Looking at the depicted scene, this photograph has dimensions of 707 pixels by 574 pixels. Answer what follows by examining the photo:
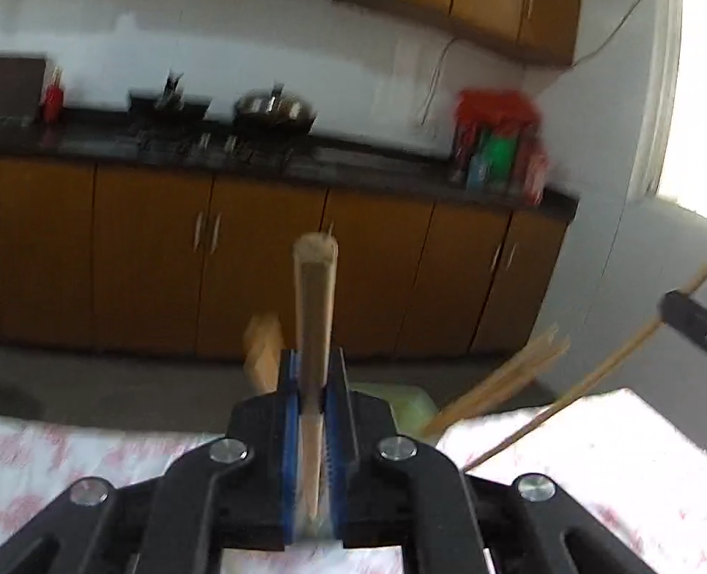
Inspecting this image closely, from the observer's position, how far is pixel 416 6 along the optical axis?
1542mm

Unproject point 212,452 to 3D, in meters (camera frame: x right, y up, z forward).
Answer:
(-0.025, -0.031, 0.076)

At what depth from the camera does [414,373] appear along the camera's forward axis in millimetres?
1878

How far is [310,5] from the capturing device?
1.679 metres

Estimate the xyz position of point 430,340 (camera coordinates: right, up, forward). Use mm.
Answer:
(328, -227, 1894)

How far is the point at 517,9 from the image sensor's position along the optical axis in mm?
1613

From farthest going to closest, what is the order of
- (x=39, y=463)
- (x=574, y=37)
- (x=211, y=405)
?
(x=574, y=37) → (x=211, y=405) → (x=39, y=463)

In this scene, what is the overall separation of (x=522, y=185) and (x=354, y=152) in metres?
0.807

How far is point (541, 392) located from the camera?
6.384 feet

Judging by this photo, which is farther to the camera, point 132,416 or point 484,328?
point 484,328

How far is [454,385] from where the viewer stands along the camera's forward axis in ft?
6.094

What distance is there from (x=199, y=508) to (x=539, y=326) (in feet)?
7.319

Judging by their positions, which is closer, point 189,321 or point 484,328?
point 189,321

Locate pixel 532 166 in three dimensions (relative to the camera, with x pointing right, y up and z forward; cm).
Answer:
(80.7, 52.0, 184.8)

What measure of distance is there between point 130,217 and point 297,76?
3.254 ft

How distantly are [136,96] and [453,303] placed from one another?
4.780 feet

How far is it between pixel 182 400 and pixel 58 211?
0.742 m

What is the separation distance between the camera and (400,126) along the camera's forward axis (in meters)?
2.051

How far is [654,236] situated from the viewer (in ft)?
4.881

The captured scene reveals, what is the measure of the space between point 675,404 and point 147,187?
2.020 metres

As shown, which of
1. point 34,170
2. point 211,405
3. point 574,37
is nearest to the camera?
point 34,170

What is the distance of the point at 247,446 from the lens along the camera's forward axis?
79 millimetres

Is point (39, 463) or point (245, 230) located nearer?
point (39, 463)
